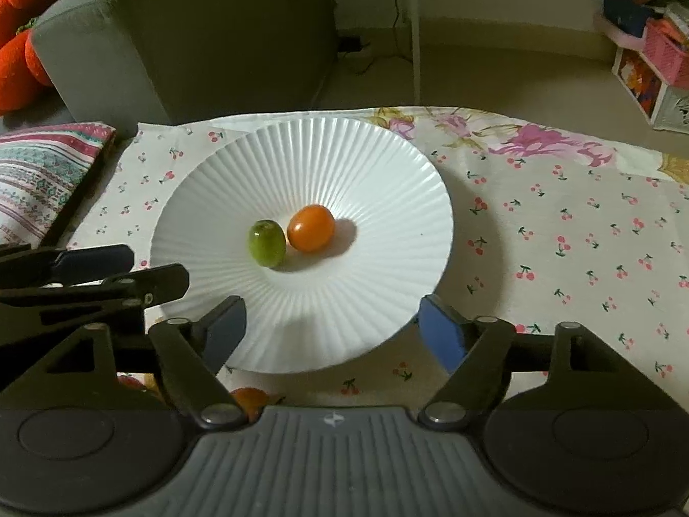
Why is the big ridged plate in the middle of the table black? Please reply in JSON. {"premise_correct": false, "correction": "The ridged plate is white, not black."}
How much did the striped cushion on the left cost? Can't tell from a photo
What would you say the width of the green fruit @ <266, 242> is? Something like 2.7 centimeters.
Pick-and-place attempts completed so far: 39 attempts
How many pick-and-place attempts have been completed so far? 39 attempts
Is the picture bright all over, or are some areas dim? Table fairly lit, background dimmer
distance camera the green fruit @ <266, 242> Roughly 25.8 centimeters from the viewpoint.
